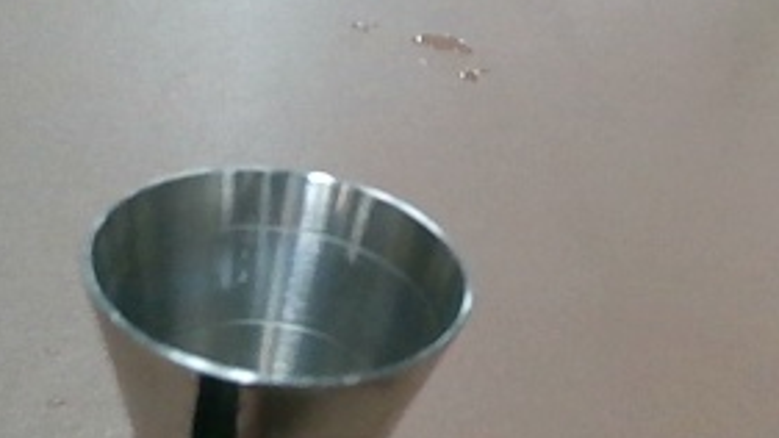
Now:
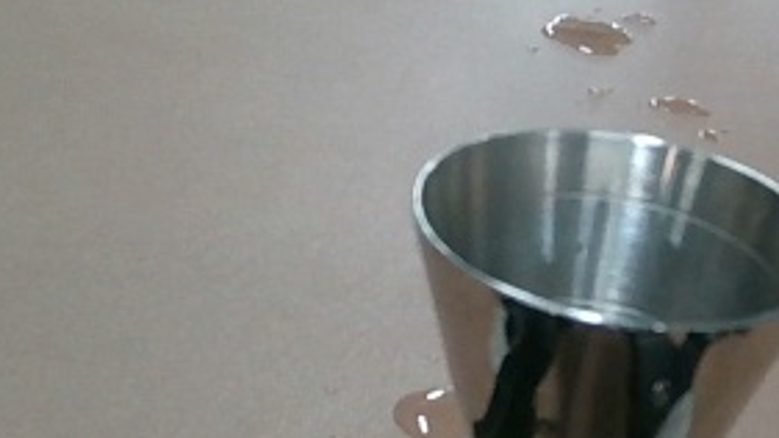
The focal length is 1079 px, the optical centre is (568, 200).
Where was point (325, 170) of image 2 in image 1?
[65, 111]
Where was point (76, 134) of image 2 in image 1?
out of view
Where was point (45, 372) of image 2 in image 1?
out of view
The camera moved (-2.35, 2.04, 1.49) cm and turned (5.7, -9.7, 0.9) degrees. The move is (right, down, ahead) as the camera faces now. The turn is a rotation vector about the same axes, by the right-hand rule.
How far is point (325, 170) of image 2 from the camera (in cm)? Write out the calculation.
Match in image 1: (65, 111)
Lens distortion: small
Without the rotation = (65, 111) rotated by (-5.7, 9.7, -0.9) degrees = (274, 227)
Parallax in y = 227 - 170 = 57 px
Pixels from centre = 227 - 200 = 27 px
Depth = (focal length * move down - pixels from centre * move ahead) / parallax = (1079 * 2.04 - 27 * 1.49) / 57 = (2201.16 - 40.23) / 57 = 2160.93 / 57 = 37.9 cm
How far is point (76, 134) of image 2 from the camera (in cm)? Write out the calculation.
Match in image 1: out of view, so can't triangulate
Estimated depth ≈ 37.2 cm
